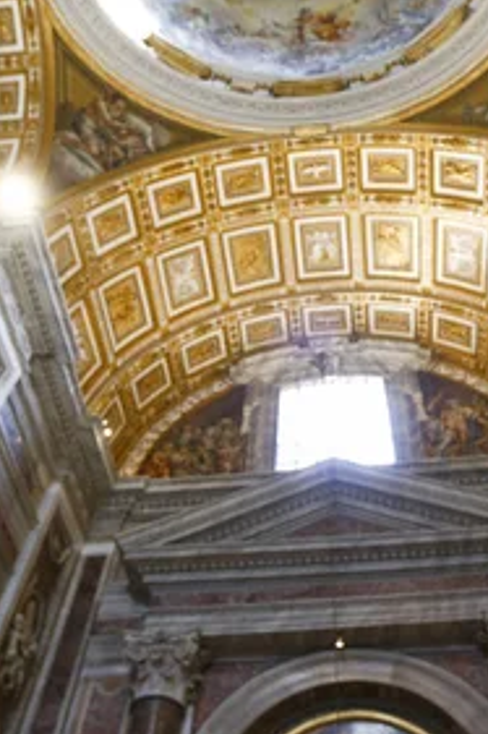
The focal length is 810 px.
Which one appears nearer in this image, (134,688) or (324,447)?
(134,688)

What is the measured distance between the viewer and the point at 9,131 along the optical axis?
1120 cm

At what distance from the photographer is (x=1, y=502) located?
374 inches

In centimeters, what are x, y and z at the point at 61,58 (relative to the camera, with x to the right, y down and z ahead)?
(-250, -427, 1154)

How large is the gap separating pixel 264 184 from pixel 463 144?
3.18 metres

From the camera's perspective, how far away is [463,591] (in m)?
9.67

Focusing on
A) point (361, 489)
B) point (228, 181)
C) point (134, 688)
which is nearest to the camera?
point (134, 688)

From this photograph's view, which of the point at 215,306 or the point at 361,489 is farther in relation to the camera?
the point at 215,306

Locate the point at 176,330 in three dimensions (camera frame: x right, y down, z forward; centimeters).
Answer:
(-114, -63, 1420)

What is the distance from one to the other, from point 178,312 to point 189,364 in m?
1.06

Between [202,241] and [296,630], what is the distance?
6.64m

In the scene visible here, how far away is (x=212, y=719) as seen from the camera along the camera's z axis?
359 inches

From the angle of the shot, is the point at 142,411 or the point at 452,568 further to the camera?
the point at 142,411

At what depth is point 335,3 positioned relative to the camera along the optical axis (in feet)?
43.3

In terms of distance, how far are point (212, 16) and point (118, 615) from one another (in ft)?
30.3

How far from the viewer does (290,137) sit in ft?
40.6

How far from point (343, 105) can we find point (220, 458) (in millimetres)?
5971

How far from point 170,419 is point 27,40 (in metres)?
6.40

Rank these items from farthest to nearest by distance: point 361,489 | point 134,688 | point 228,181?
point 228,181 > point 361,489 > point 134,688

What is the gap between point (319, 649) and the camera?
9.64 m

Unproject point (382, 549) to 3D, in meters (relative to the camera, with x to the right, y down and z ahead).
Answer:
(1.78, 2.33, 10.18)

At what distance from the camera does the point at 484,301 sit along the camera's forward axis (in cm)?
1344

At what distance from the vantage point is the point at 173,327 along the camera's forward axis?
1415 cm
